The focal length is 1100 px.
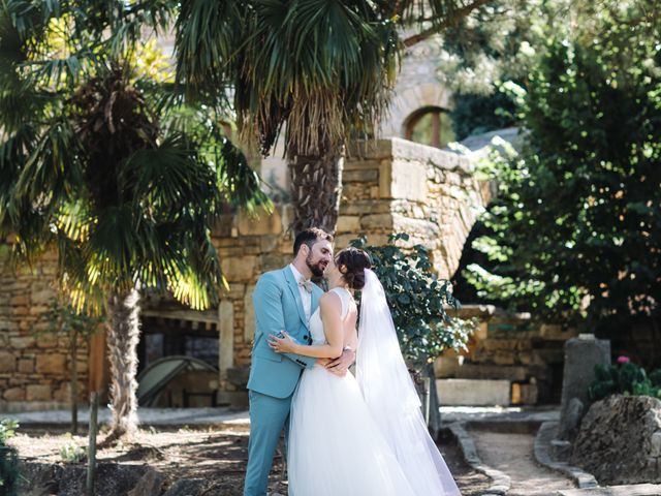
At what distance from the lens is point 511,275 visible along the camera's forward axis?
15016 millimetres

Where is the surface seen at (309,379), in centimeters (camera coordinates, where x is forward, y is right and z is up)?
(566, -11, -68)

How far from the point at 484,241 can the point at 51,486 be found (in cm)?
719

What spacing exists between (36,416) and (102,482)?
6.16m

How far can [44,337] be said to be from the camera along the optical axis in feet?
49.4

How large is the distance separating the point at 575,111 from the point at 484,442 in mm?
4513

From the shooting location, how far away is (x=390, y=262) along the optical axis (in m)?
7.75

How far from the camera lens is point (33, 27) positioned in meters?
9.32

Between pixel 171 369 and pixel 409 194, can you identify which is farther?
pixel 171 369

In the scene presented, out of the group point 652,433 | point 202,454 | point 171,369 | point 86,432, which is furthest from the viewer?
point 171,369

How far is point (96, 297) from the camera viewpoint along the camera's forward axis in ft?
33.5

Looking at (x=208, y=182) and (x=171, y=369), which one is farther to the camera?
(x=171, y=369)

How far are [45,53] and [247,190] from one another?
2283mm

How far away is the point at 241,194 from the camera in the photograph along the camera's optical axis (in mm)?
10477

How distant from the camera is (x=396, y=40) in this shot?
28.0 feet

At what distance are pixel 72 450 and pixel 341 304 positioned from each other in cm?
429

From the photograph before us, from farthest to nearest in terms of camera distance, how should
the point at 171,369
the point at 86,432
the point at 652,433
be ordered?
the point at 171,369
the point at 86,432
the point at 652,433

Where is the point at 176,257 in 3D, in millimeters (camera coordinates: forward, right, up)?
(9812, -1381, -88)

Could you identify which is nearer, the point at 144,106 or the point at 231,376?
the point at 144,106

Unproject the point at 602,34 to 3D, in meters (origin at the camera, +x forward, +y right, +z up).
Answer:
(11.46, 2.84, 2.23)

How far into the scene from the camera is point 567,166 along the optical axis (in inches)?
520

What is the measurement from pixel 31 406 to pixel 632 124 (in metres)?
8.77

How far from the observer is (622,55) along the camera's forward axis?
461 inches
